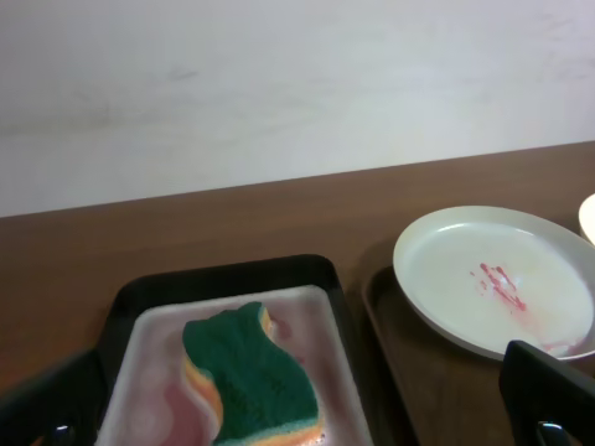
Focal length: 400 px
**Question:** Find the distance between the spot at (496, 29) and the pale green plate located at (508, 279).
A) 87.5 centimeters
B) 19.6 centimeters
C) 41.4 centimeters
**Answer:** C)

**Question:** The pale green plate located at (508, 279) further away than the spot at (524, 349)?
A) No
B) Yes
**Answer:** B)

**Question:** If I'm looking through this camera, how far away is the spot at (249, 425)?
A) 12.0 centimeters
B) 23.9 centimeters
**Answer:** B)

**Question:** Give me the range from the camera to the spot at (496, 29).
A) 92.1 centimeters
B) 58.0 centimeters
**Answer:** B)

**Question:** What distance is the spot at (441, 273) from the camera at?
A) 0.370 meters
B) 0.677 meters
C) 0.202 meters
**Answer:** A)

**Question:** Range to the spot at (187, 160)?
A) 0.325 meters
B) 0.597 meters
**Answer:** B)

